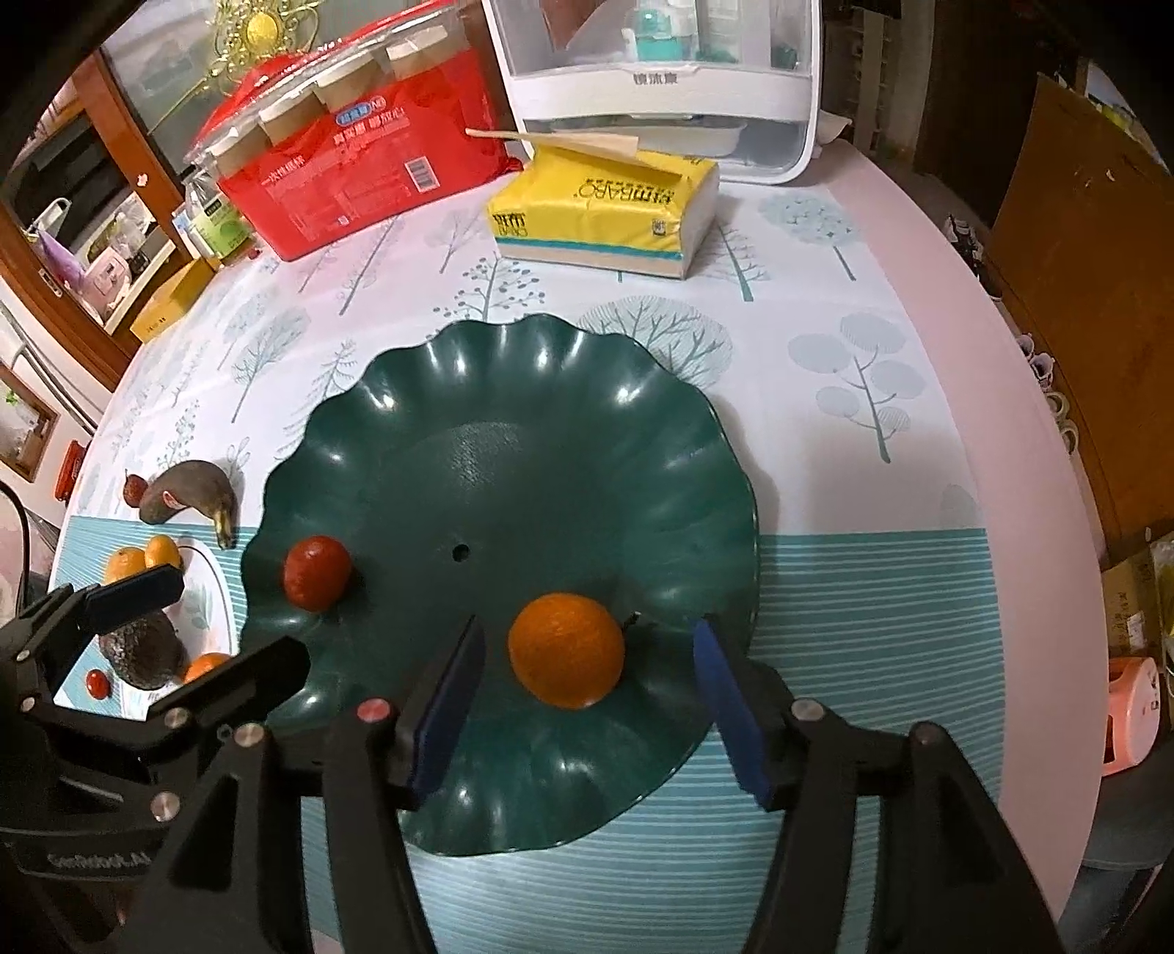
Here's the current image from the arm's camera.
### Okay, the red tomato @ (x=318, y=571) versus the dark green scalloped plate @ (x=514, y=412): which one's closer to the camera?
red tomato

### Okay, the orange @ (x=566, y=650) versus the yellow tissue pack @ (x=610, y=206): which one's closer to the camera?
orange

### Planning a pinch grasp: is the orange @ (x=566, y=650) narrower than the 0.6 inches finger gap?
Nope.

